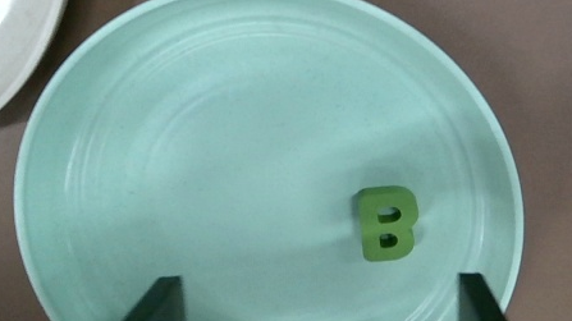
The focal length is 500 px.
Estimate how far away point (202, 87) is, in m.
0.202
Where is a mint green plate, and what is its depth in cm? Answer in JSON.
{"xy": [202, 146], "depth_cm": 20.9}
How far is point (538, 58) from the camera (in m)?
0.201
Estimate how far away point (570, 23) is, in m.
0.197
